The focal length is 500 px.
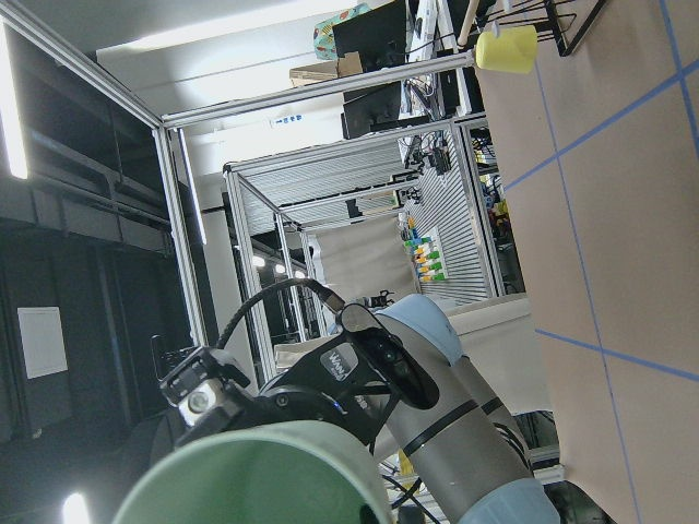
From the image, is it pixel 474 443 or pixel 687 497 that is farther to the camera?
pixel 687 497

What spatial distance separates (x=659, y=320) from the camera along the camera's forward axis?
79.1cm

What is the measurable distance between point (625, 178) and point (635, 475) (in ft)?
1.972

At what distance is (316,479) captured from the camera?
0.234 metres

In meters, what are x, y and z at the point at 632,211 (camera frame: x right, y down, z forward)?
(0.448, -0.077, 0.796)

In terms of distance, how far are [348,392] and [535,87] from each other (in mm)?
917

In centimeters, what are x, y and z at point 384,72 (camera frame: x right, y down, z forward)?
(10.0, -53.3, 143.0)

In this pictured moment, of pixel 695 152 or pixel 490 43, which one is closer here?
pixel 695 152

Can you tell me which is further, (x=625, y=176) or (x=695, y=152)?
(x=625, y=176)

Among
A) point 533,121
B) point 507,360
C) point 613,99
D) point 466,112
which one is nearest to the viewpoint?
point 613,99

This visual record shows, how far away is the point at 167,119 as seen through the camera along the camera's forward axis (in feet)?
4.860

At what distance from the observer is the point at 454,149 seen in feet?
6.955

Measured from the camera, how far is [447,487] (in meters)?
0.430

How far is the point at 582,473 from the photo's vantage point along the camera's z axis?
4.214ft

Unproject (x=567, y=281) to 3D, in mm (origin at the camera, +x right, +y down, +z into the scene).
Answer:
(485, 47, 1123)

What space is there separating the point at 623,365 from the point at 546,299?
351 millimetres

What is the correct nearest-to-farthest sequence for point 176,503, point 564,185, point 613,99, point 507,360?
point 176,503 < point 613,99 < point 564,185 < point 507,360

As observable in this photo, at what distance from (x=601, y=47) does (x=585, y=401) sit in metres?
0.778

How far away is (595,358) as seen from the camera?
105.8 cm

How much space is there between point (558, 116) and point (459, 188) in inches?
47.50

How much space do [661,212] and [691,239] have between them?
0.069 metres

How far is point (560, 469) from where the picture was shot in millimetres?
1389

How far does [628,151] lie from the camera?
0.769 meters
